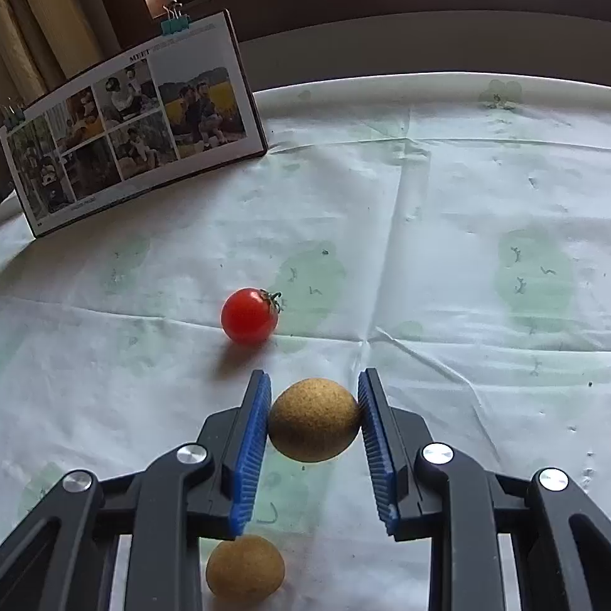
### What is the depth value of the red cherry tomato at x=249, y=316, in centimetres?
17.8 cm

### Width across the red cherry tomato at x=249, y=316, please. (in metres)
0.028 m

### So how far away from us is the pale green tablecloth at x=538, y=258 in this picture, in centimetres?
18.0 cm

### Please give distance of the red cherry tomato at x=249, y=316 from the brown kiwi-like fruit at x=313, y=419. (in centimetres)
8.0 cm

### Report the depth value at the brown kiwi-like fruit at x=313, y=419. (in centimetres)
10.8 cm

